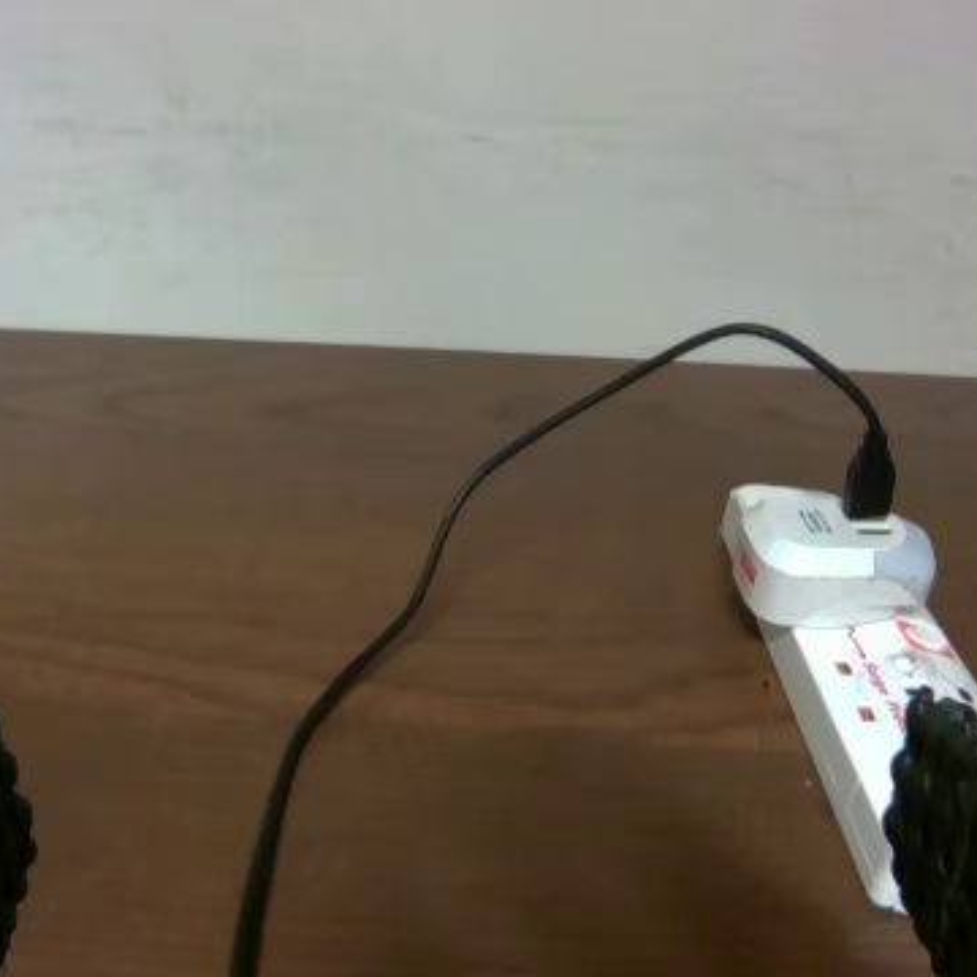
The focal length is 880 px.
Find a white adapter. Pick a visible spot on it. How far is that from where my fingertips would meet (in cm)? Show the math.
Where the fingertips would meet: at (440, 807), depth ≈ 9.5 cm
White adapter: at (834, 573), depth ≈ 31.9 cm
Ahead = object depth - fingertip depth = 31.9 - 9.5 = 22.4 cm
Right of the fingertips ≈ 14.3 cm
Down from the fingertips ≈ -0.2 cm
Distance = √(ahead² + right² + down²) = √(22.4² + 14.3² + (-0.2)²) = 26.6 cm
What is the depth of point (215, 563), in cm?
39.7
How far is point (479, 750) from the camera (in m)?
0.309
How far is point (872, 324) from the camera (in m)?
0.598
